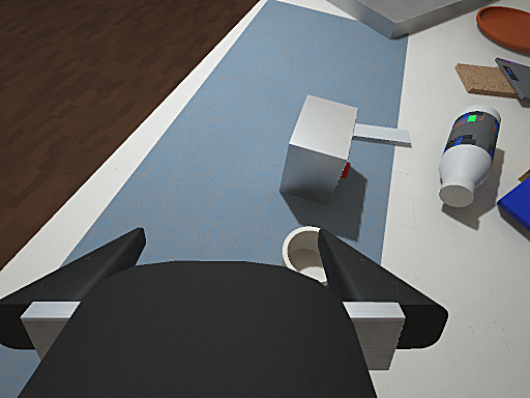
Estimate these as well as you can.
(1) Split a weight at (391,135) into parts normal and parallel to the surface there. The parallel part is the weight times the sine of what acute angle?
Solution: 2°
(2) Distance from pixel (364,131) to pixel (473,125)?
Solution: 11.4 cm
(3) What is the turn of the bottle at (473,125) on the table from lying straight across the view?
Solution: 59°
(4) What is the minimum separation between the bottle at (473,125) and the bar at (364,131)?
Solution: 3.6 cm
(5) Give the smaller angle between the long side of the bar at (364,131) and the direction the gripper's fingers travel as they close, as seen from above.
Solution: 5°
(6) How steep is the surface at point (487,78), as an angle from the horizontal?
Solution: 0°
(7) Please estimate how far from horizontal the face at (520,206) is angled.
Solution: 43°
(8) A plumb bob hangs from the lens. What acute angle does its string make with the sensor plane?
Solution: 54°
